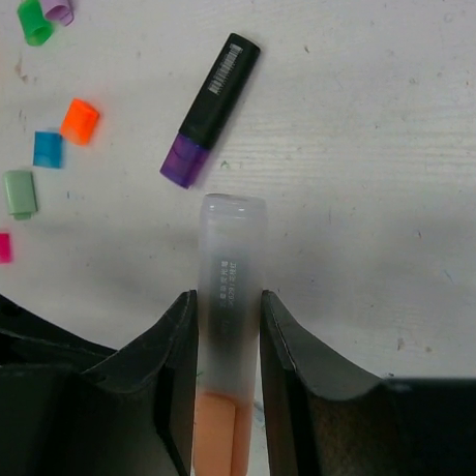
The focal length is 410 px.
Estimate depth: the frosted highlighter barrel. Measure in mm. Reply in plain English. 133 mm, roughly.
Tell me if the black purple-capped highlighter would slide into a 60 mm opening without touching the sides. (Y/N) Y
the depth at the counter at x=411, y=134 (mm)? Reply in plain English. Approximately 225 mm.
How long is the black purple-capped highlighter (mm)? Reply in plain English. Approximately 103 mm.
